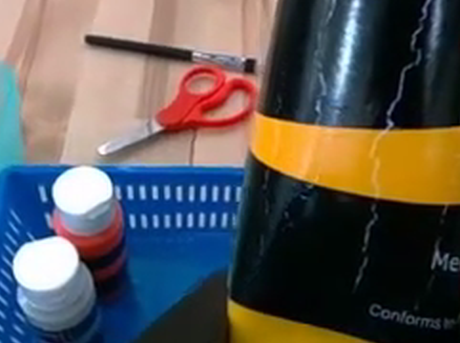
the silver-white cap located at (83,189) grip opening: 26 mm
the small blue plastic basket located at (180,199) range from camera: 367 mm
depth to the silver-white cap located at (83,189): 285 mm
